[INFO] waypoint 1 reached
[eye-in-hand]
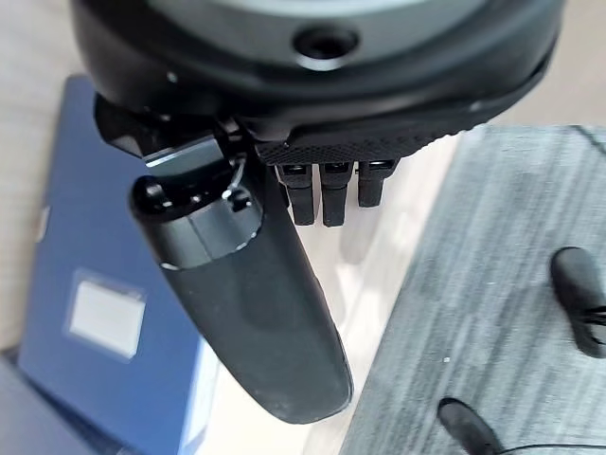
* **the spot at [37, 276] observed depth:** 10.2 in
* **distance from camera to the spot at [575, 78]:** 12.7 in
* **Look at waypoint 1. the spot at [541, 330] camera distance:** 23.6 in
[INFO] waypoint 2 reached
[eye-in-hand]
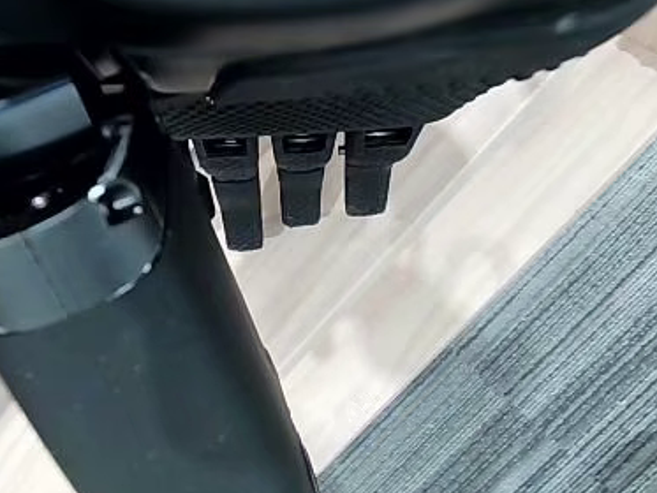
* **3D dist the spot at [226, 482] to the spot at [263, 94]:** 2.1 in
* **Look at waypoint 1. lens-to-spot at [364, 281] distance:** 8.0 in
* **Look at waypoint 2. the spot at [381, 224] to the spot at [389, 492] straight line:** 24.1 in
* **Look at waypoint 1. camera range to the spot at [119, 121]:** 2.2 in
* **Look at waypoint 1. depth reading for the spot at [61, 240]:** 9.8 in
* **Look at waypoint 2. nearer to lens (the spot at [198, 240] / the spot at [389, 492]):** the spot at [198, 240]
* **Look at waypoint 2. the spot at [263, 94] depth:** 2.4 in
